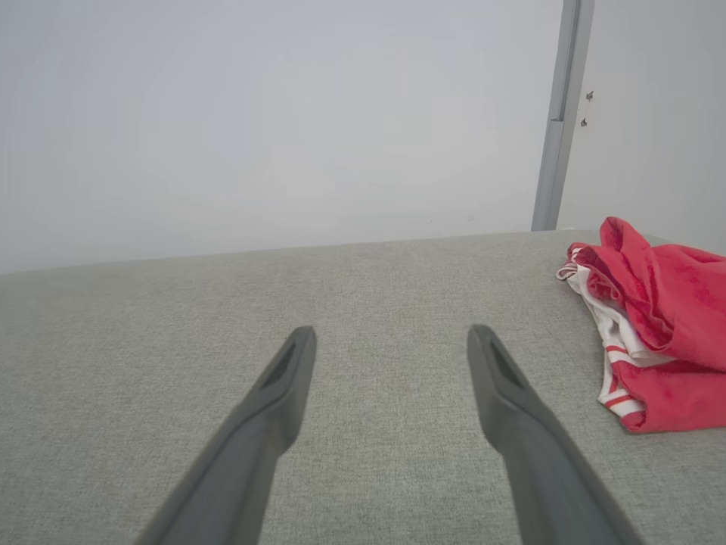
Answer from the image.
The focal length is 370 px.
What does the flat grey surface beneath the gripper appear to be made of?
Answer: It appears to be covered in a woven fabric.
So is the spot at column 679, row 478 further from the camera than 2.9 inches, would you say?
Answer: Yes.
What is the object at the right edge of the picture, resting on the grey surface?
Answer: A crumpled red and white cloth item
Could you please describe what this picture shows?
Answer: Two dark gripper fingers extend over a grey, textured surface, with a crumpled red and white cloth item on the right and a pale wall-like panel with a grey vertical post behind.
